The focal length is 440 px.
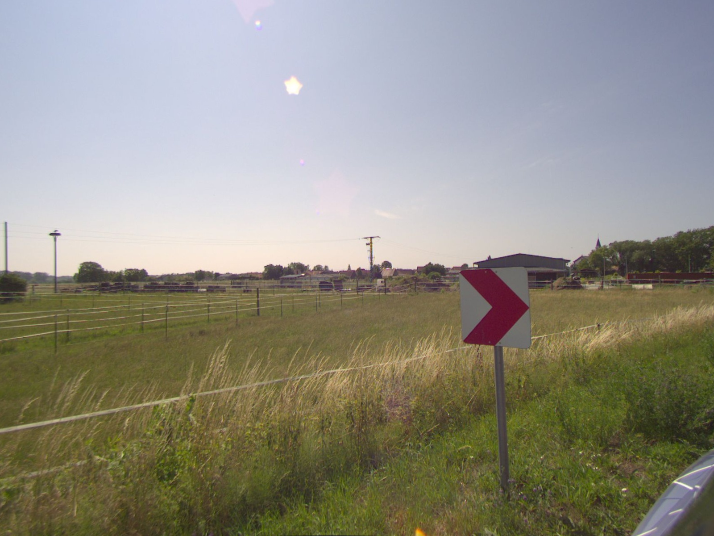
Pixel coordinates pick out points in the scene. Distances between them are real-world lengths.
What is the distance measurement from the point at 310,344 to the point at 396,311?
15.9 meters

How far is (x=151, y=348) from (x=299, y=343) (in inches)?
225

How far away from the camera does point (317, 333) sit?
65.2 feet

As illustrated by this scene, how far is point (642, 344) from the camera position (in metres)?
9.25

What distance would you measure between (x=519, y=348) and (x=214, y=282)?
6660 cm

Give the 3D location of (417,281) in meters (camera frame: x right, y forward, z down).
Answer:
(9.68, 72.13, 2.13)

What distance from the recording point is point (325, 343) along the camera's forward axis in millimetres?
17272

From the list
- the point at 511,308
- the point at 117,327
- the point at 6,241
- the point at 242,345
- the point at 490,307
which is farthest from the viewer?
the point at 6,241

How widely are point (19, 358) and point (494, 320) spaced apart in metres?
22.3

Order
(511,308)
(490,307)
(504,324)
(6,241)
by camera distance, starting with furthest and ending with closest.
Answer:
(6,241) > (490,307) > (511,308) > (504,324)

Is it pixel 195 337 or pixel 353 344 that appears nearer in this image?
pixel 353 344

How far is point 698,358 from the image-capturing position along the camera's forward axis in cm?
768

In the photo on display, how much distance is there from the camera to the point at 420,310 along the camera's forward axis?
33991 millimetres

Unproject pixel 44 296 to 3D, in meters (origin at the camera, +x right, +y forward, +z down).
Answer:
(-43.89, 59.96, 3.91)

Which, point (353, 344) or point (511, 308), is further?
point (511, 308)

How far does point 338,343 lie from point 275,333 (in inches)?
200

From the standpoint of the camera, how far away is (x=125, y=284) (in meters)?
75.1

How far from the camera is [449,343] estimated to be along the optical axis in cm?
1513

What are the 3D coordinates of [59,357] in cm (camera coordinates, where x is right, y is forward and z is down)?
(-1024, 1471, 297)

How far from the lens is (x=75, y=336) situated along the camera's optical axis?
21.2 m

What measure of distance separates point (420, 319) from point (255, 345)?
37.3 ft

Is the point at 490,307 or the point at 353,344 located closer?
the point at 353,344

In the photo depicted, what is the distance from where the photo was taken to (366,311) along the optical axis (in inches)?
1274
